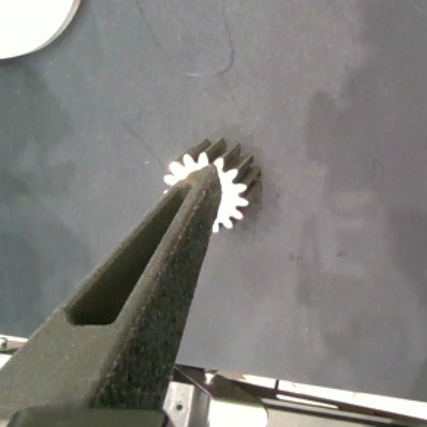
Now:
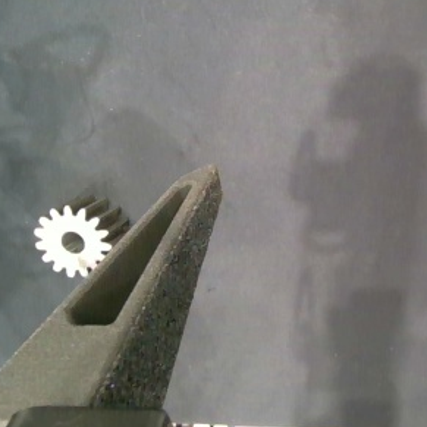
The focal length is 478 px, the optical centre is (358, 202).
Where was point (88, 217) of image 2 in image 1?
[226, 168]
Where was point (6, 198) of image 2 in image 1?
[127, 133]
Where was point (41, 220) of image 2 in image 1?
[172, 166]
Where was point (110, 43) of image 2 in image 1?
out of view
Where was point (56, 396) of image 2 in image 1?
on the gripper
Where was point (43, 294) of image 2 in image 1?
hidden
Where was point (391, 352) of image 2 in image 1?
out of view
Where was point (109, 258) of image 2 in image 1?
on the gripper
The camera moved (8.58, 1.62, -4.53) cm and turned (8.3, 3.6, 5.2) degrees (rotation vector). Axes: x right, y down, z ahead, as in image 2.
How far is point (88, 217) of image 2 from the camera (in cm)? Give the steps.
Match in image 1: (226, 168)
Lens distortion: small
Without the rotation = (226, 168) rotated by (-8.3, -3.6, -5.2) degrees = (193, 251)
Shift in x = 193 - 88 = 105 px
Pixels from centre = 193 - 358 = -165 px
Depth = (focal length · move right - pixels from centre · move ahead) / shift = (478 · 8.58 - (-165) · (-4.53)) / 105 = (4101.24 - 747.45) / 105 = 3353.79 / 105 = 31.9 cm
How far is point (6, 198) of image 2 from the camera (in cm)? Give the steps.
Match in image 1: (127, 133)
Lens distortion: too large to triangulate
Depth ≈ 33.7 cm
